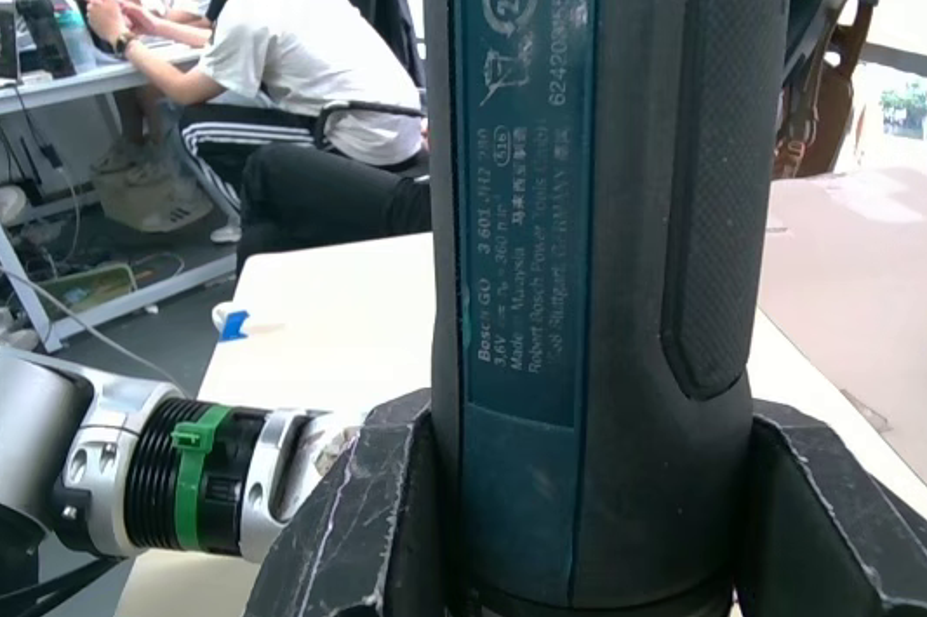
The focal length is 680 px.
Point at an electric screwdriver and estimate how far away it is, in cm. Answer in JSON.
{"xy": [607, 54], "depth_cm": 5.8}
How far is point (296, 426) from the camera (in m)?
0.258
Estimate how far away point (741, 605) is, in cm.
8.5
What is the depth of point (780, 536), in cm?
7.2
